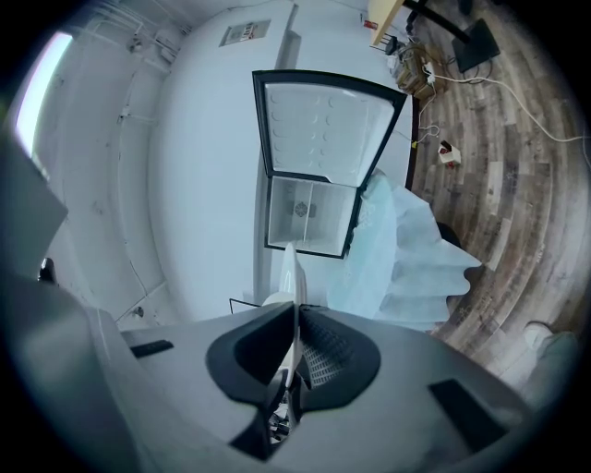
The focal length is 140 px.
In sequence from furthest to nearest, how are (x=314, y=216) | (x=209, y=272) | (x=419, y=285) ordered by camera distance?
(x=209, y=272)
(x=314, y=216)
(x=419, y=285)

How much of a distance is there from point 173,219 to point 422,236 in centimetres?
204.4

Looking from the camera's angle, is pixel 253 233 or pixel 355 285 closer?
pixel 355 285

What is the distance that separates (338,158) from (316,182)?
17.8cm

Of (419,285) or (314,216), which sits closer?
(419,285)

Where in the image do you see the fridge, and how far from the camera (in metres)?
[319, 166], 0.523 metres

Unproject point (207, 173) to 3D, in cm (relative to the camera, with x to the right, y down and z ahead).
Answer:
(-83.1, -57.0, 110.1)

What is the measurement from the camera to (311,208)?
87.1 centimetres

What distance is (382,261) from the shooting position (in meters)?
0.403

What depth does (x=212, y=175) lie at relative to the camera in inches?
43.57

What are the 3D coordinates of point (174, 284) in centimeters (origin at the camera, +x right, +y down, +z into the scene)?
(-184.1, 73.9, 162.3)

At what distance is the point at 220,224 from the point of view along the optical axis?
1241 mm

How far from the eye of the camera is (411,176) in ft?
3.552

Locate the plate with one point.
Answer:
(292, 269)

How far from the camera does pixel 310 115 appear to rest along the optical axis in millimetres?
351

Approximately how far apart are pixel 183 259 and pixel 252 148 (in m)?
1.519

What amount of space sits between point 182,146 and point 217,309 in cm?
204.2

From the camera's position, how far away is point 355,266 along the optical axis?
2.038ft

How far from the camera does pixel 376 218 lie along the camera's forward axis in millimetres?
480
